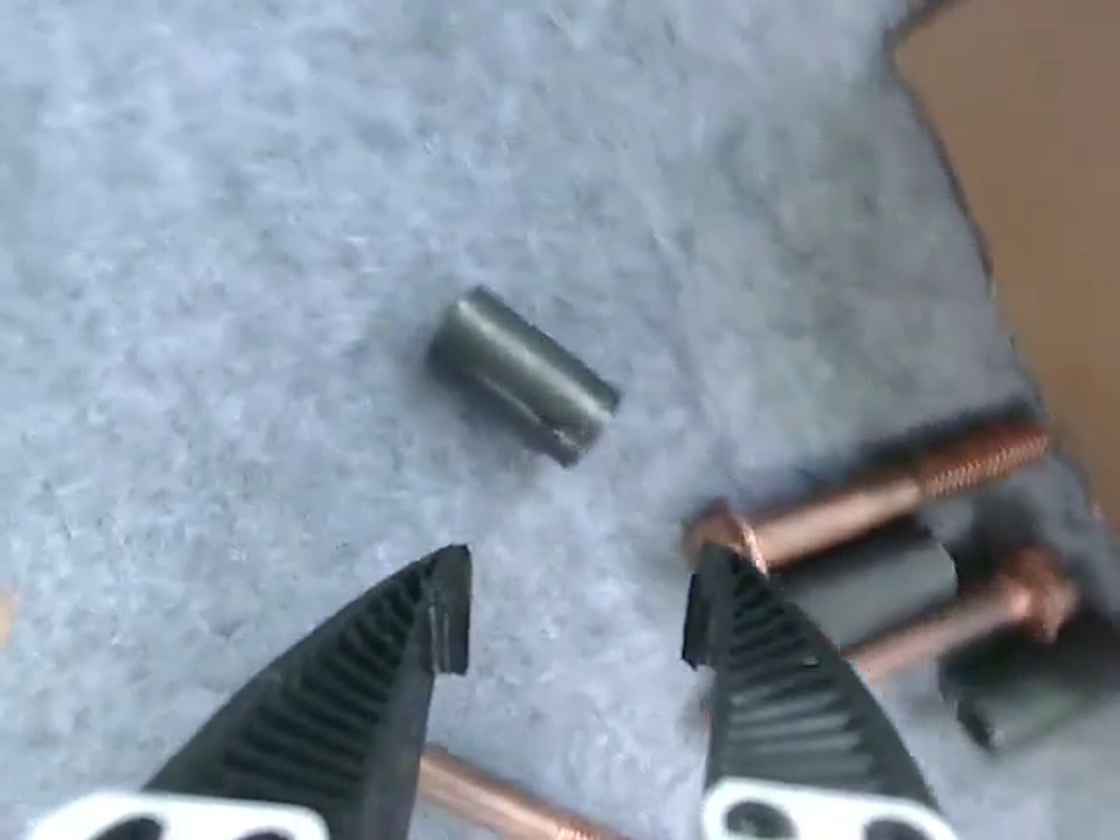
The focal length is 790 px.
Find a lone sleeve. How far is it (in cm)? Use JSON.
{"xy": [520, 378], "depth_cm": 13.8}
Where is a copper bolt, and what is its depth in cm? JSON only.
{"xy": [494, 797], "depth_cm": 16.1}
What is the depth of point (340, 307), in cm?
15.5
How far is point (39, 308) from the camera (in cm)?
15.1
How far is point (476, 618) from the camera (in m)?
0.162
